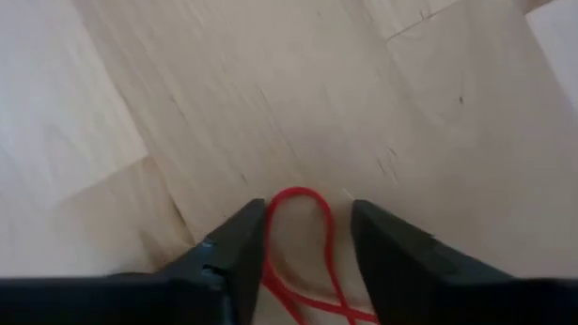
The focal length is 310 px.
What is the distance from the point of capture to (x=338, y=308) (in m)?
0.11

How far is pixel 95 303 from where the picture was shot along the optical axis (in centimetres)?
3.5

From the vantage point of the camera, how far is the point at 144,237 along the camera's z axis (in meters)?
0.11

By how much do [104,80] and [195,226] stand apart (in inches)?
2.50

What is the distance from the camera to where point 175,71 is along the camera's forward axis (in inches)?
4.30

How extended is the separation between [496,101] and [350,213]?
63mm

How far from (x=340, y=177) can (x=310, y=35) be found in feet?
0.17

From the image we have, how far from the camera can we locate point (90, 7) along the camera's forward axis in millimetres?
110

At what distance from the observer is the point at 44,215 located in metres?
0.11

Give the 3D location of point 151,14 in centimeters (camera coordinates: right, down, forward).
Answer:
(-5.0, -5.4, 10.9)

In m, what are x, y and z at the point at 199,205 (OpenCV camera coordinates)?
(-0.032, 0.015, 0.110)

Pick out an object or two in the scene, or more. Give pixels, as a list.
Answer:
- red rubber band (301, 200)

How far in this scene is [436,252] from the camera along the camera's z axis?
6.8 centimetres

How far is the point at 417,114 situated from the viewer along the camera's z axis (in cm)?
10.5
